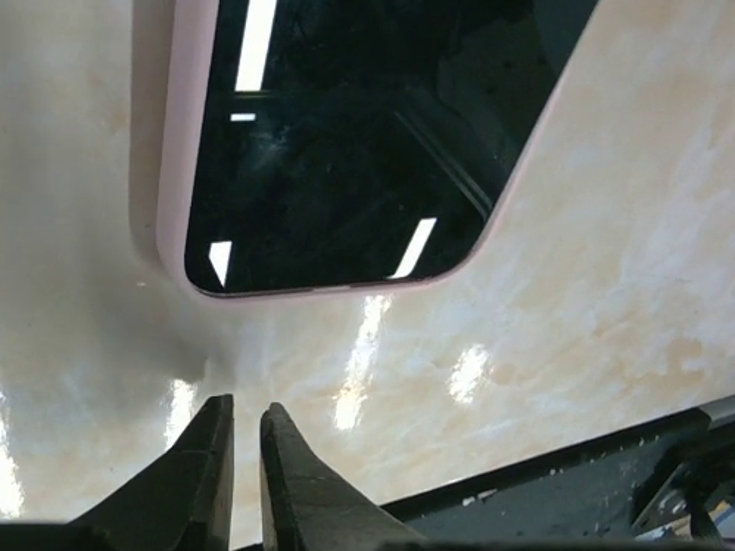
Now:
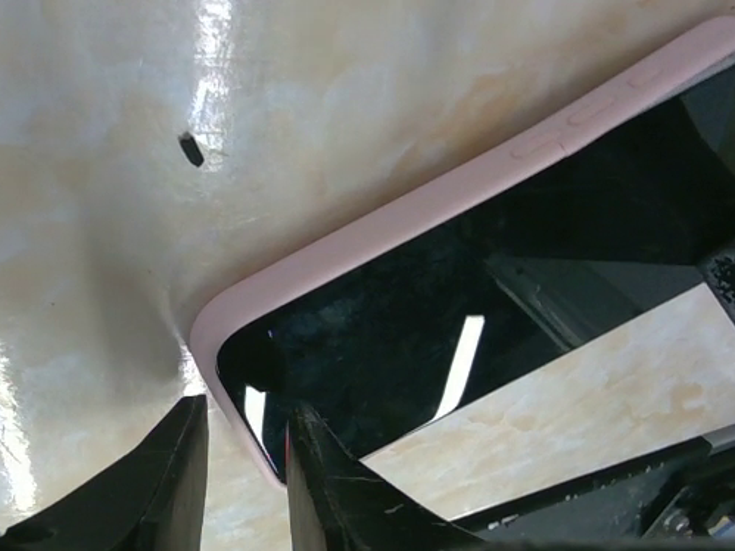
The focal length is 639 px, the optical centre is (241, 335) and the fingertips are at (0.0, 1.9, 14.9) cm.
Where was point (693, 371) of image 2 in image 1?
[693, 324]
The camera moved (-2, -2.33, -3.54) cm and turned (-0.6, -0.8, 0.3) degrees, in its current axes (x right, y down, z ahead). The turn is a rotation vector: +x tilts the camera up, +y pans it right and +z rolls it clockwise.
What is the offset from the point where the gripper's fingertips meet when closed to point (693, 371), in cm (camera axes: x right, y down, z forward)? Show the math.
Same point in image 1: (693, 324)
Lens distortion: small
Without the rotation = (693, 324) rotated by (0.6, 0.8, -0.3) degrees = (707, 315)
Disparity in y = 315 − 371 = -56 px
Pixels from centre = 315 − 335 = -20 px
Depth = (focal length × move down − pixels from centre × move ahead) / disparity = (639 × (-2.33) − (-20) × (-3.54)) / (-56) = (-1488.87 − 70.8) / (-56) = -1559.67 / (-56) = 27.9 cm
Right of the camera ≈ 20.0 cm
Down from the camera ≈ 1.6 cm
Offset = (right, down, depth) − fingertips = (20.0, 1.6, 27.9) − (0.0, 1.9, 14.9) = (20.0, -0.3, 13.0) cm
If I closed now, would that point be between the fingertips? no
